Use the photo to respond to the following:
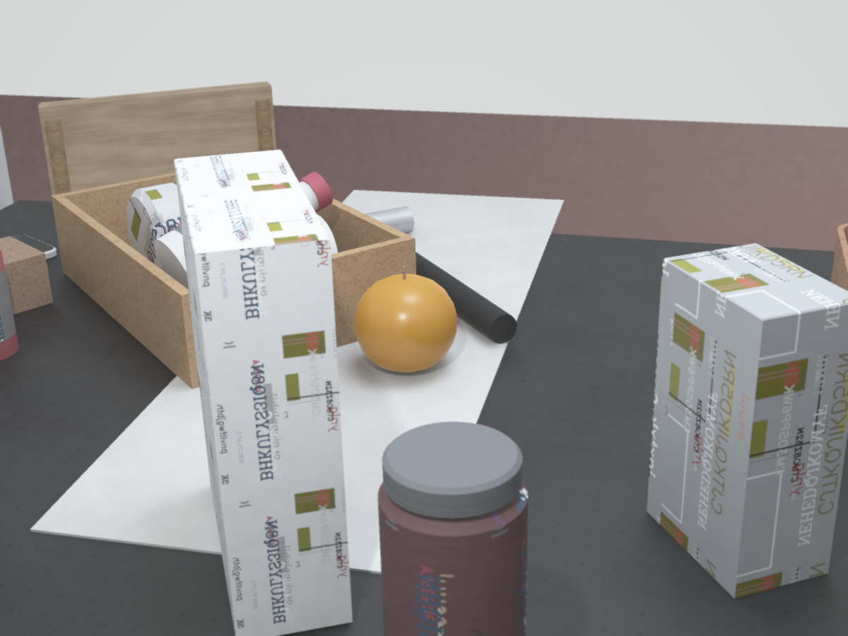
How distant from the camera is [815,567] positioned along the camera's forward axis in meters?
0.628

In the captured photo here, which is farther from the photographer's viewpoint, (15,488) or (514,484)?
(15,488)

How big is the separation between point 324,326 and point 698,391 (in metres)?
0.212

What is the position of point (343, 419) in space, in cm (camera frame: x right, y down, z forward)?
(-5.6, 7.1, 80.7)

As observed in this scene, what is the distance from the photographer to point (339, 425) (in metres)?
0.556

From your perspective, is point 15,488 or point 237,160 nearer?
point 237,160

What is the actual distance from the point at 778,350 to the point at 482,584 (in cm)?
19.4

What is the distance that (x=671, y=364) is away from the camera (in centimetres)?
63.8

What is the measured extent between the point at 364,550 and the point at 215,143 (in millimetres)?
1623

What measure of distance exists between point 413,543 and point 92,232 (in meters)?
0.592

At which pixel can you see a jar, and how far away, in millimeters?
(453, 533), 467 millimeters

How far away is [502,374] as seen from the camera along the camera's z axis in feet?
2.855

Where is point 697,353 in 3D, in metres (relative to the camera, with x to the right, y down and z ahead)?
(0.145, 0.019, 0.611)

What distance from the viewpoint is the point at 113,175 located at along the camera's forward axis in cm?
213.4

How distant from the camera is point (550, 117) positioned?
539.5 cm

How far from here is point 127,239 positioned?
43.36 inches

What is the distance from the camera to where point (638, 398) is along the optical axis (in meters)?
0.828

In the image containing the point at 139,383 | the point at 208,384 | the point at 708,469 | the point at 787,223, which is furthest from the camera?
the point at 787,223
